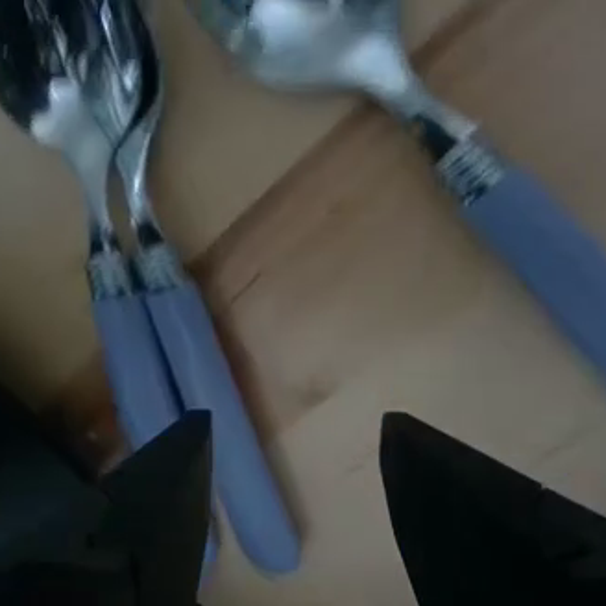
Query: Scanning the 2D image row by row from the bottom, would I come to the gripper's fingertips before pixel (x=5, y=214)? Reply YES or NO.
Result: YES
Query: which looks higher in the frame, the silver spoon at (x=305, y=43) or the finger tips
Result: the silver spoon at (x=305, y=43)
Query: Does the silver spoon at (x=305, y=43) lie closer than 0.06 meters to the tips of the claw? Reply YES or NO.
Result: NO
